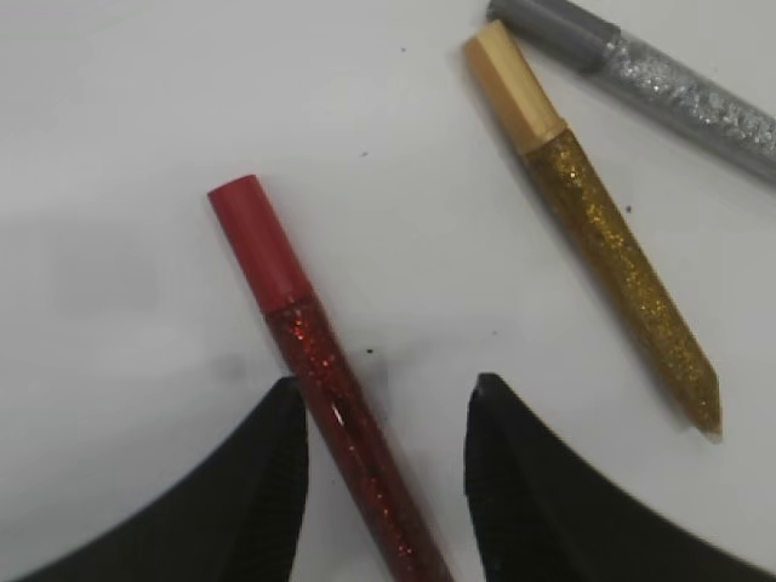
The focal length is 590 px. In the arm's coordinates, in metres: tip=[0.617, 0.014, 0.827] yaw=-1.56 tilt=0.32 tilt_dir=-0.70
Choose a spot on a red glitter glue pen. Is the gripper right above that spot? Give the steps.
Red glitter glue pen: pixel (321, 377)
Spot straight below the gripper: (352, 340)
Error right in the picture ≈ -0.010 m
Error up in the picture ≈ -0.005 m
Picture right, in the arm's axes = (cos(yaw), sin(yaw)) = (cos(-1.56), sin(-1.56)) = (0.011, -1.000)
Picture up, in the arm's axes = (-sin(yaw), cos(yaw)) = (1.000, 0.011)
Move = error right * picture right + error up * picture up = -0.010 * (0.011, -1.000) + (-0.005) * (1.000, 0.011) = (-0.005, 0.010) m
New position = tip + move = (0.617, 0.014) + (-0.005, 0.010) = (0.612, 0.024) m
Length of the move = sqrt((-0.005)^2 + 0.010^2) = 0.011 m
Lined up (within 0.02 m)? 0.011 < 0.02, so yes
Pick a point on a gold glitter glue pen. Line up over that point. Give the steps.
Gold glitter glue pen: pixel (594, 223)
Spot straight below the gripper: (352, 340)
Error right in the picture ≈ 0.062 m
Error up in the picture ≈ 0.030 m
Picture right, in the arm's axes = (cos(yaw), sin(yaw)) = (cos(-1.56), sin(-1.56)) = (0.011, -1.000)
Picture up, in the arm's axes = (-sin(yaw), cos(yaw)) = (1.000, 0.011)
Move = error right * picture right + error up * picture up = 0.062 * (0.011, -1.000) + 0.030 * (1.000, 0.011) = (0.031, -0.062) m
New position = tip + move = (0.617, 0.014) + (0.031, -0.062) = (0.648, -0.048) m
Length of the move = sqrt(0.031^2 + (-0.062)^2) = 0.069 m
Lined up to begin with (within 0.02 m)? 0.069 >= 0.02, so no
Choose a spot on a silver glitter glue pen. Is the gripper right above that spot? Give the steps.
Silver glitter glue pen: pixel (637, 79)
Spot straight below the gripper: (352, 340)
Error right in the picture ≈ 0.075 m
Error up in the picture ≈ 0.067 m
Picture right, in the arm's axes = (cos(yaw), sin(yaw)) = (cos(-1.56), sin(-1.56)) = (0.011, -1.000)
Picture up, in the arm's axes = (-sin(yaw), cos(yaw)) = (1.000, 0.011)
Move = error right * picture right + error up * picture up = 0.075 * (0.011, -1.000) + 0.067 * (1.000, 0.011) = (0.068, -0.074) m
New position = tip + move = (0.617, 0.014) + (0.068, -0.074) = (0.685, -0.060) m
Length of the move = sqrt(0.068^2 + (-0.074)^2) = 0.100 m
Lined up (within 0.02 m)? 0.100 >= 0.02, so no
